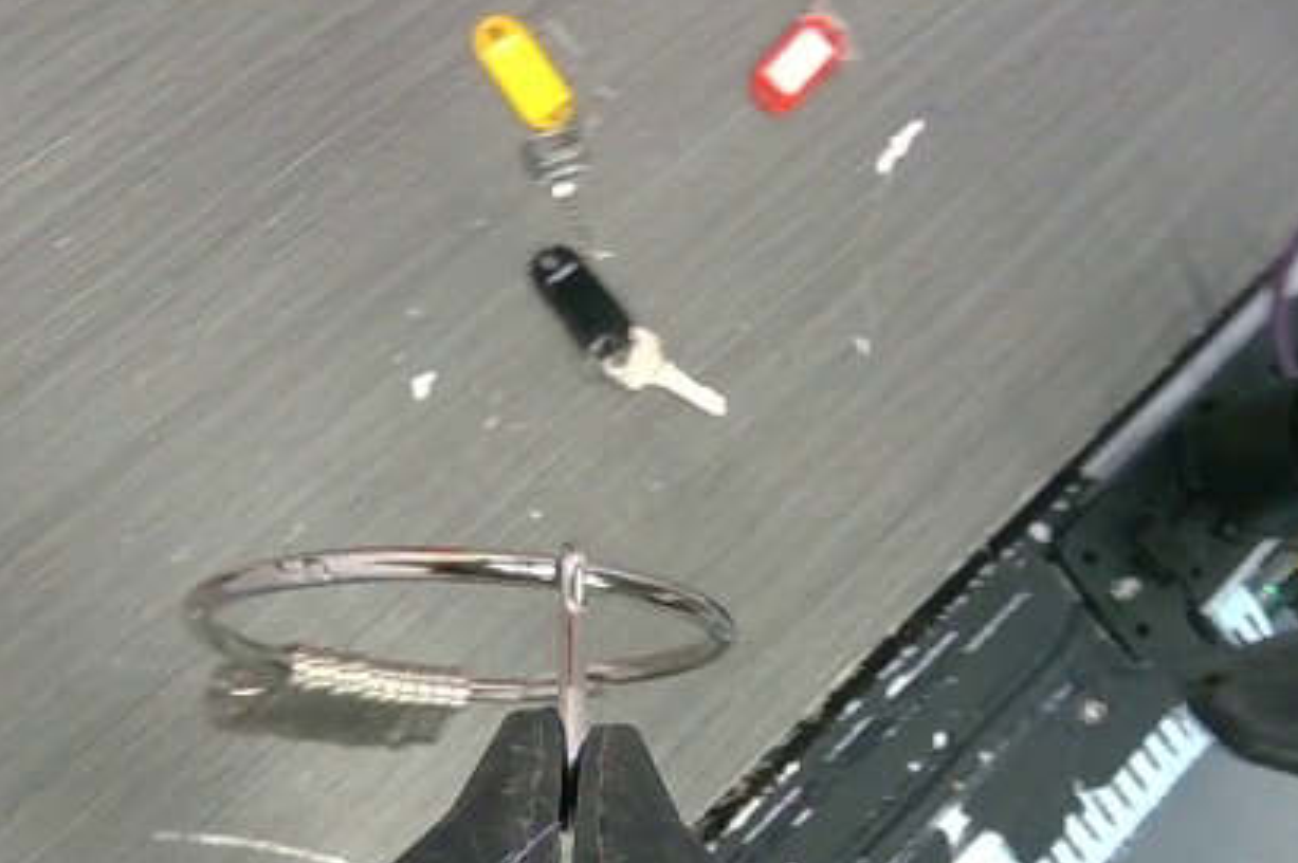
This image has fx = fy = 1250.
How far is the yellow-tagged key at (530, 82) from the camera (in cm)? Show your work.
Real size ≈ 4.8 cm
Opposite edges: (489, 20), (559, 126)
Apparent size = √((559 − 489)² + (126 − 20)²) = 127 px
Depth = focal length × real size ÷ apparent size = 1250 × 4.8 ÷ 127 = 47.2 cm
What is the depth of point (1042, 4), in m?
0.557
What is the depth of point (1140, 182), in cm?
56.4
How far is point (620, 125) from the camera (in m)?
0.490
